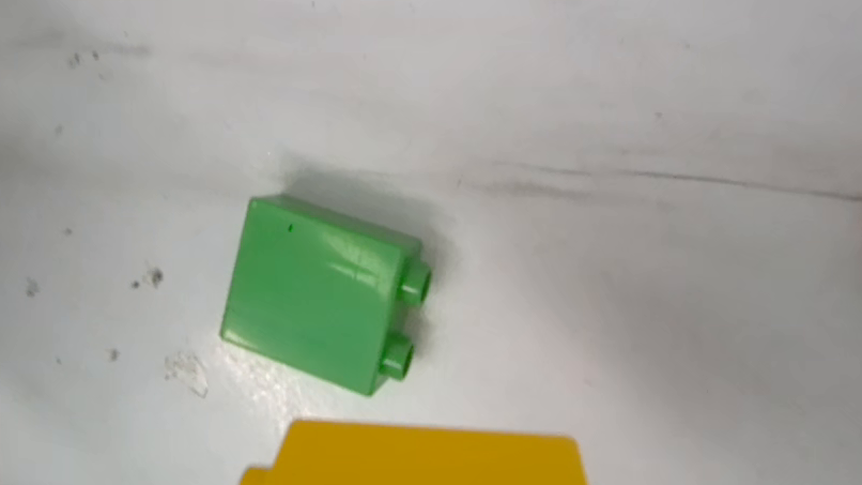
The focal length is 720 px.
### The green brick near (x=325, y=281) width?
Somewhere near 3.9 centimetres.

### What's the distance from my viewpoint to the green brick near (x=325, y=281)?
The green brick near (x=325, y=281) sits about 15.9 centimetres away.

